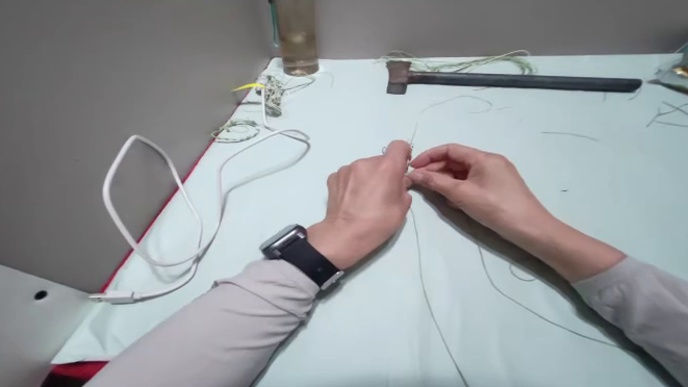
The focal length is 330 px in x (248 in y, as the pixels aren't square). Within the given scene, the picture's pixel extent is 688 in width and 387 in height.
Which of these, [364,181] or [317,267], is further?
[364,181]

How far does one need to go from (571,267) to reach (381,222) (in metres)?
0.135

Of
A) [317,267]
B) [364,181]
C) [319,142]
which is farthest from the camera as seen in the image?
[319,142]

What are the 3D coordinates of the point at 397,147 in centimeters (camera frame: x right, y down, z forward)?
(4.5, -5.4, 29.0)

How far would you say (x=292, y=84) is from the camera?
507 mm

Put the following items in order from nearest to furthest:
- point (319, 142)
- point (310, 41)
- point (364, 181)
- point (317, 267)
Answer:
point (317, 267)
point (364, 181)
point (319, 142)
point (310, 41)

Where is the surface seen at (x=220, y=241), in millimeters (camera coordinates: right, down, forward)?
(-118, 61, 304)

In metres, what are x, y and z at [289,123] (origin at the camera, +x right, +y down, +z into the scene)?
(-0.076, -0.128, 0.435)

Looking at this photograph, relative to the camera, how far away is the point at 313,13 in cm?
45.8

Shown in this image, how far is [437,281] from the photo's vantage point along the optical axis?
0.284 m

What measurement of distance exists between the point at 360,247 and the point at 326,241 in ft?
0.085

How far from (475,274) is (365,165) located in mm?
149

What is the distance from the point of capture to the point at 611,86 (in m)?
0.477

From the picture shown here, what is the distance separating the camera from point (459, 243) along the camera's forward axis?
0.309m

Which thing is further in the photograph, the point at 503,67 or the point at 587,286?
the point at 503,67

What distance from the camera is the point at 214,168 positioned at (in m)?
0.371

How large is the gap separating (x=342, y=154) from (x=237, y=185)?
0.134 m

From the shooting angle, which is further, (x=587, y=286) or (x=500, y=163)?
(x=500, y=163)

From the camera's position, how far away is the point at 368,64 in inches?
21.51

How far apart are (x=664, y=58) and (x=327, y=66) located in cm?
49.7

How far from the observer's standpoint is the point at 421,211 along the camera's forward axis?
1.094 ft

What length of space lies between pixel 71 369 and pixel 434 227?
327 mm

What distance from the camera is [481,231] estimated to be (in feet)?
1.045
